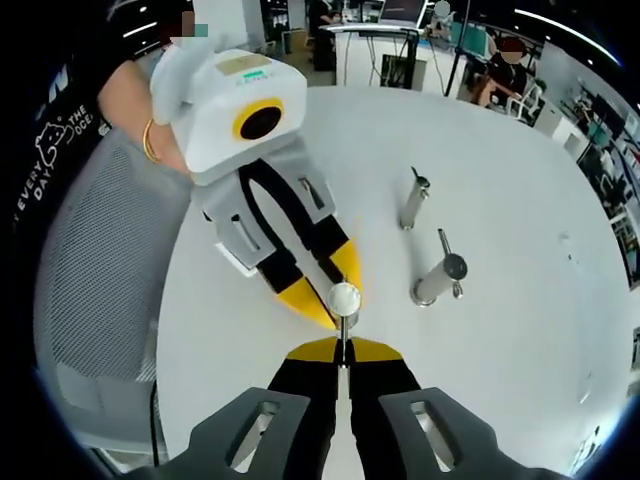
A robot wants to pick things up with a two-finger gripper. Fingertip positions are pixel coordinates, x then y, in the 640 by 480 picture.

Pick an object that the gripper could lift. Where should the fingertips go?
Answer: [[397, 287], [471, 281]]

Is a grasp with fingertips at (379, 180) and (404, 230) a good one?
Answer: No

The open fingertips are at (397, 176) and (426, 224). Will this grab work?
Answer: Yes

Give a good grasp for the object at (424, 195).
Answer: [[385, 206], [437, 199]]

